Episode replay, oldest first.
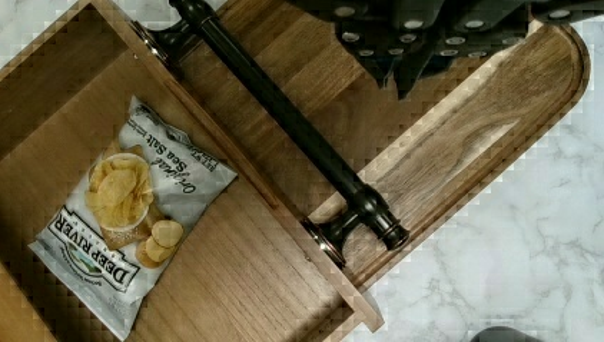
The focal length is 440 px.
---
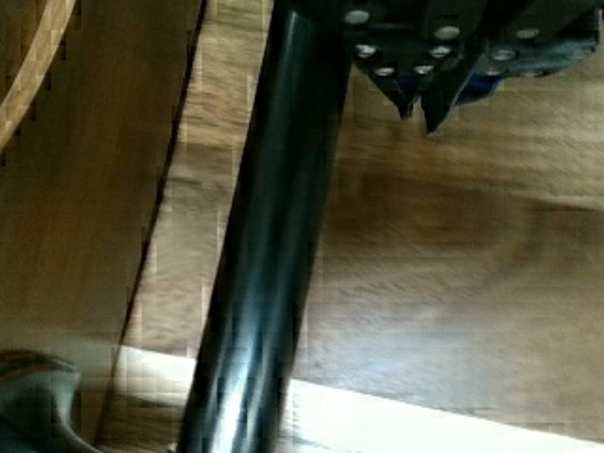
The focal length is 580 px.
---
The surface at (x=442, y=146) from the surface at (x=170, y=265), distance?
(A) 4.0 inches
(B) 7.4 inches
A
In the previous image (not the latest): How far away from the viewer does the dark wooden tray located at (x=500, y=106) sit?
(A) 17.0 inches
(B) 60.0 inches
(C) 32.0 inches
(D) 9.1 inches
A
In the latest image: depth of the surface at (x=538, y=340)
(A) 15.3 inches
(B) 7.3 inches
B
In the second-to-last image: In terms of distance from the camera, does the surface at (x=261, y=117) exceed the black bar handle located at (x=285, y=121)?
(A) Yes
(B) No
A
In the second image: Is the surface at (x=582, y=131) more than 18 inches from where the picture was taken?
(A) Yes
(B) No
B
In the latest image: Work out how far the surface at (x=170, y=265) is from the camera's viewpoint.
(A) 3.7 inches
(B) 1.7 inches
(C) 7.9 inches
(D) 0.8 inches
C
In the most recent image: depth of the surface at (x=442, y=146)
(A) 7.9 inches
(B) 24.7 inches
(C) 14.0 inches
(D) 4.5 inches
A
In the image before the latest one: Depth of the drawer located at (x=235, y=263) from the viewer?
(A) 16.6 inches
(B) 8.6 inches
A
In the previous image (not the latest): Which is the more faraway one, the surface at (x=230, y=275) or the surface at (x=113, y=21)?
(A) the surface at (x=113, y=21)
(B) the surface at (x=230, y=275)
B
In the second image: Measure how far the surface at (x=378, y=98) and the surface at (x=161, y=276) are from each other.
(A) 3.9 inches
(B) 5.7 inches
A
